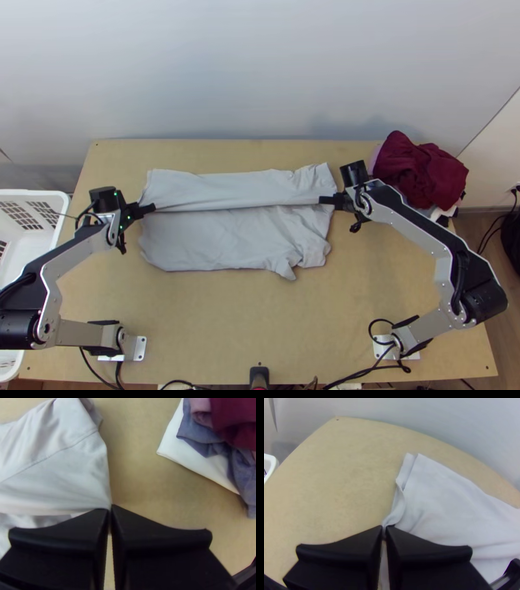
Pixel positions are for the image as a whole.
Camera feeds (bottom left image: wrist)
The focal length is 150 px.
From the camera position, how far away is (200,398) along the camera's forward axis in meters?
0.11

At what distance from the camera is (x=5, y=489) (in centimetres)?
12.8

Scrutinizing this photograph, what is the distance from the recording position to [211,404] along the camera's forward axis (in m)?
0.10

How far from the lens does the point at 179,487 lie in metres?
0.18

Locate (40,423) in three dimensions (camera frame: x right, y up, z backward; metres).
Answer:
(-0.106, 0.084, -0.137)

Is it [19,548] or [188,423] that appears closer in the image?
[19,548]

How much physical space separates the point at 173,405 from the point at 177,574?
0.25m

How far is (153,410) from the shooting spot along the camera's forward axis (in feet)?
0.65

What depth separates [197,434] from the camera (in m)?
0.14

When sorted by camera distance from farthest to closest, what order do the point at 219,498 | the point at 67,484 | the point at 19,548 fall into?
1. the point at 219,498
2. the point at 67,484
3. the point at 19,548

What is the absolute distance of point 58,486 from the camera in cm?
13.5

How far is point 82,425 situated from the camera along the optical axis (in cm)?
14.3

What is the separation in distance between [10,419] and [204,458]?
323 mm

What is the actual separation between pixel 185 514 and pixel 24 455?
21.4 cm

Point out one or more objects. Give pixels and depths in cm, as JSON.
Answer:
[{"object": "t-shirt", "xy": [47, 471], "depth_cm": 13.9}]

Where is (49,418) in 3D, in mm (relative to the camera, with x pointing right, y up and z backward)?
(-96, 91, -141)

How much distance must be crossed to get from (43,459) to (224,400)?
192mm

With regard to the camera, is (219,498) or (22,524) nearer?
(22,524)
